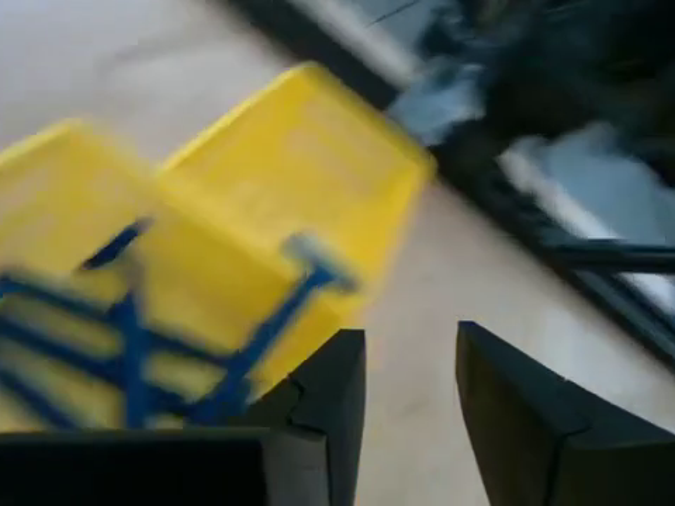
point [52, 423] range from camera (metres):
0.178
point [591, 308] camera depth (metres):
0.409
depth reading for point [2, 301] (metres):
0.187
depth to point [155, 262] (metres):
0.223
